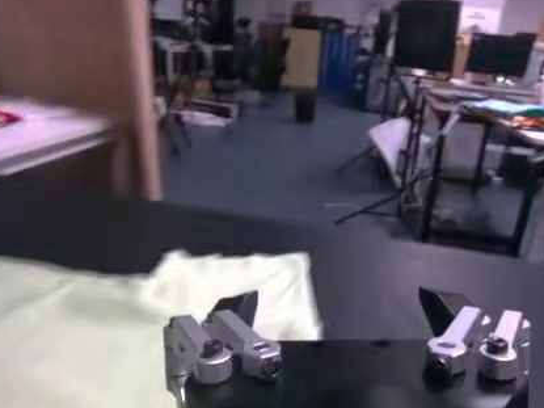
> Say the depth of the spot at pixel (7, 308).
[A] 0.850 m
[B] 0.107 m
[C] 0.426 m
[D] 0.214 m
C
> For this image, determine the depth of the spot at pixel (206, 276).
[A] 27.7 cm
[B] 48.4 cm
B
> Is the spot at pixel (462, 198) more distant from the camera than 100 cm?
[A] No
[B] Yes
B
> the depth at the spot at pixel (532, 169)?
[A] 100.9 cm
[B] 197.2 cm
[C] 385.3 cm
B
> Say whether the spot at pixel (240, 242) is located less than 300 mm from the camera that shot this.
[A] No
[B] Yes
A
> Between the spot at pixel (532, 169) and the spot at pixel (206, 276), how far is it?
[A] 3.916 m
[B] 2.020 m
B
